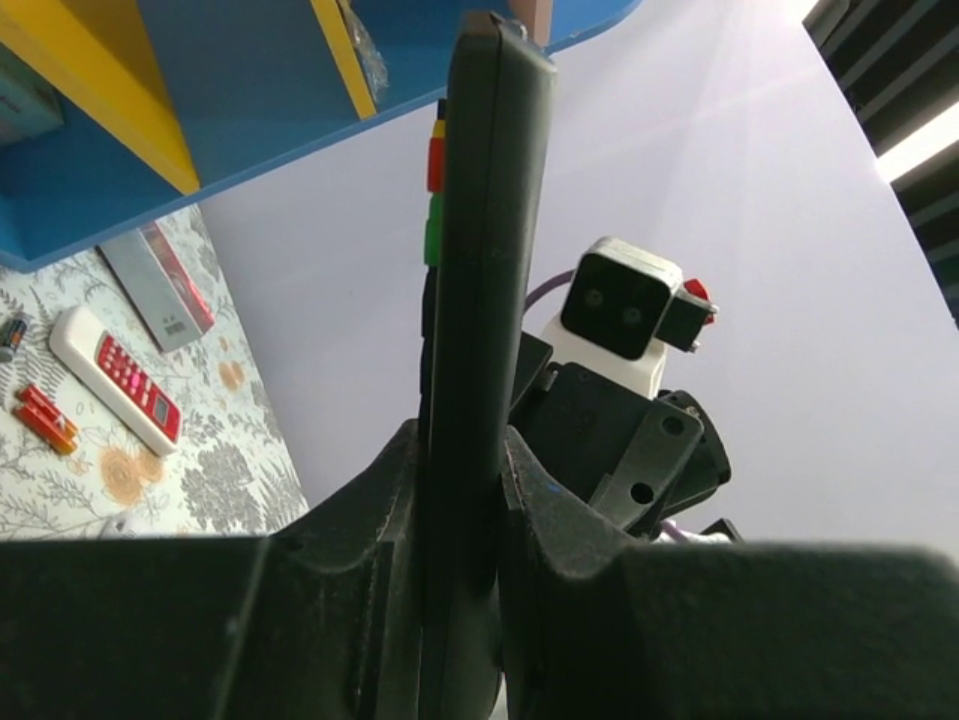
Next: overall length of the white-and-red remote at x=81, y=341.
131 mm
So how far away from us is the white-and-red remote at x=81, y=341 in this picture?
420 mm
